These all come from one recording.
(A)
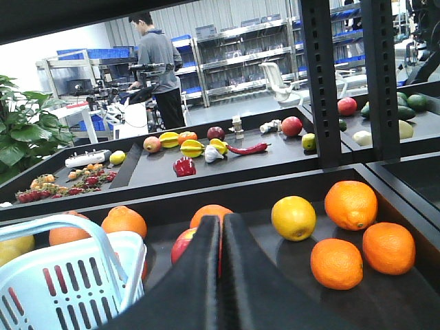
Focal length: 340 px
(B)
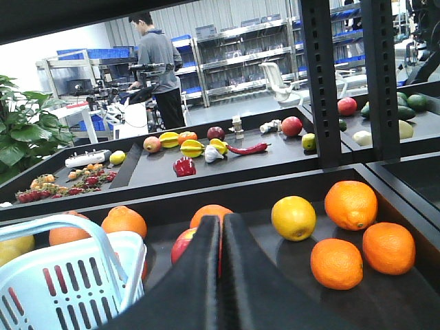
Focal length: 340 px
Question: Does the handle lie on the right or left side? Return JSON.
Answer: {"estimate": "left"}

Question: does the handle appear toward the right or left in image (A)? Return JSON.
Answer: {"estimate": "left"}

